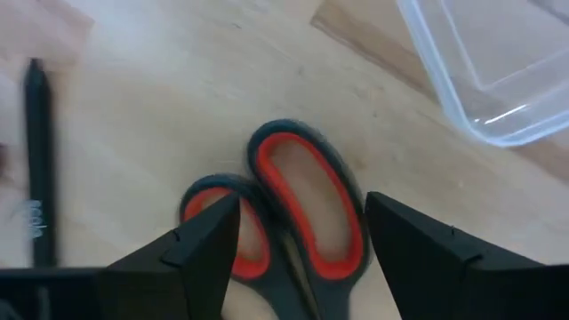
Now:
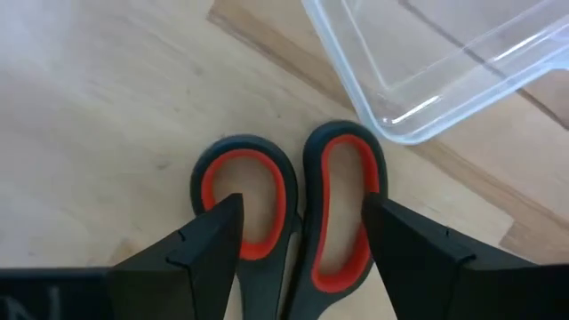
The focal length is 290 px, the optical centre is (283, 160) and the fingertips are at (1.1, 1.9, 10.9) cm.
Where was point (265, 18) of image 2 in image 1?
[365, 19]
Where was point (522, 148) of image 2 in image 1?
out of view
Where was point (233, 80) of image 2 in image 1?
[332, 80]
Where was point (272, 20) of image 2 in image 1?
[372, 20]
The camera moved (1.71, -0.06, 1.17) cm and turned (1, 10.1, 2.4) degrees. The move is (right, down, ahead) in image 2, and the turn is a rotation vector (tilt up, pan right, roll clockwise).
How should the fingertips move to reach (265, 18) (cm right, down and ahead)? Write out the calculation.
In image 1: (365, 19)
Lens distortion: small
Without the rotation = (365, 19) rotated by (-1, -10.1, -2.4) degrees = (306, 27)
Disparity in x = 306 − 265 = 41 px
Pixels from centre = 306 − 283 = 23 px
Depth = (focal length × move right − pixels from centre × move ahead) ÷ disparity = (290 × 1.71 − 23 × 1.17) ÷ 41 = (495.9 − 26.91) ÷ 41 = 468.99 ÷ 41 = 11.4 cm
Right of the camera = (x − centre x) × depth ÷ focal length = (265 − 283) × 11.4 ÷ 290 = -0.7 cm
Down from the camera = (y − centre y) × depth ÷ focal length = (18 − 160) × 11.4 ÷ 290 = -5.6 cm
Offset = (right, down, depth) − fingertips = (-0.7, -5.6, 11.4) − (1.1, 1.9, 10.9) = (-1.8, -7.5, 0.5) cm
Would the fingertips close on that exact spot? no
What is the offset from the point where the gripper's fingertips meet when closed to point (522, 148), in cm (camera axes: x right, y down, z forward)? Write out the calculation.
In image 1: out of view, so can't triangulate
Estimated depth ≈ 12.5 cm
Right of the camera = (x − centre x) × depth ÷ focal length = (522 − 283) × 12.5 ÷ 290 = 10.3 cm
Down from the camera = (y − centre y) × depth ÷ focal length = (148 − 160) × 12.5 ÷ 290 = -0.5 cm
Offset = (right, down, depth) − fingertips = (10.3, -0.5, 12.5) − (1.1, 1.9, 10.9) = (9.2, -2.4, 1.6) cm
Would the fingertips close on that exact spot? no
